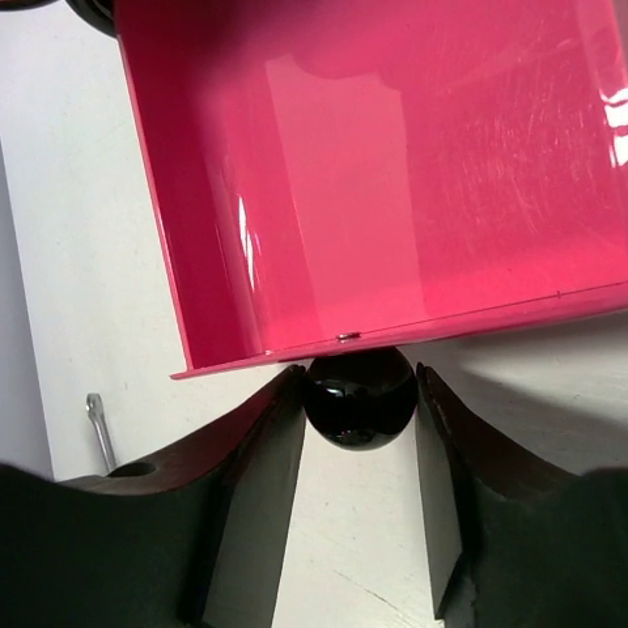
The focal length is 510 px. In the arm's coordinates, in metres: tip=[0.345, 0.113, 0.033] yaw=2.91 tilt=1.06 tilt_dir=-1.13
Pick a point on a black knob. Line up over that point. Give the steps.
Black knob: at (360, 395)
Where the gripper would land: (412, 368)
Offset right in the image: about 0.016 m (measured in the arm's xy plane; from this camera angle, the point appears left of the landing spot)
Offset up in the image: about 0.001 m
Image right, in the arm's axes = (cos(yaw), sin(yaw)) = (cos(2.91), sin(2.91)) = (-0.973, 0.230)
Image up, in the arm's axes = (-sin(yaw), cos(yaw)) = (-0.230, -0.973)
Move = offset right * image right + offset up * image up = 0.016 * (-0.973, 0.230) + 0.001 * (-0.230, -0.973) = (-0.016, 0.003) m
New position = tip + move = (0.345, 0.113) + (-0.016, 0.003) = (0.329, 0.116) m
Distance to move = sqrt((-0.016)^2 + 0.003^2) = 0.016 m
Lined up before moving (within 0.02 m)? 0.016 < 0.02, so yes
